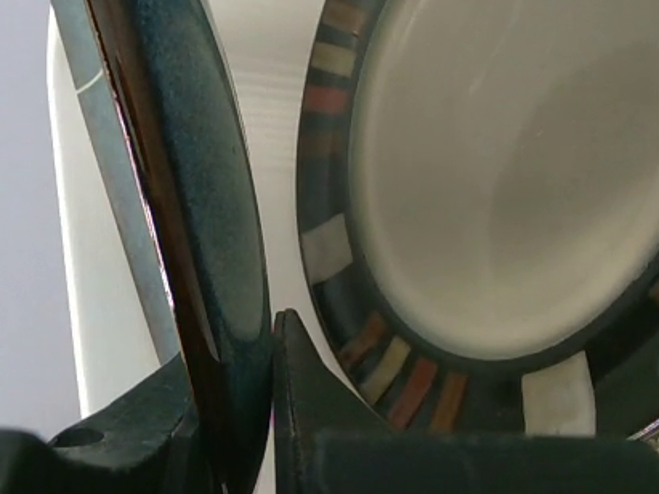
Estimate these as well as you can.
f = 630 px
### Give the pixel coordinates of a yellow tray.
no yellow tray visible

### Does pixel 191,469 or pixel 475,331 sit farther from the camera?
pixel 475,331

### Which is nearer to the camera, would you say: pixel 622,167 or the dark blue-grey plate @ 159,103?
dark blue-grey plate @ 159,103

